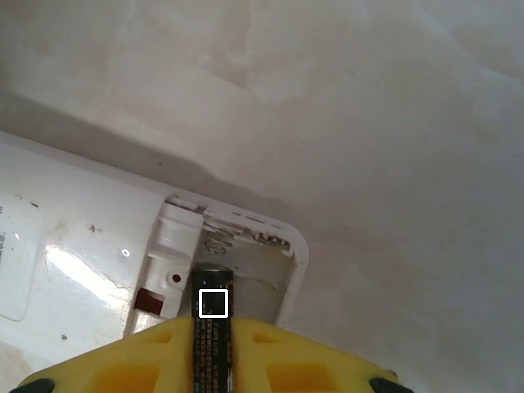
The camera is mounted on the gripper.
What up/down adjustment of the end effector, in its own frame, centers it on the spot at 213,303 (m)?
Moving 0.005 m up aligns it.
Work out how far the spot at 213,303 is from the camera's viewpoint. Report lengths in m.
Somewhere near 0.096 m.
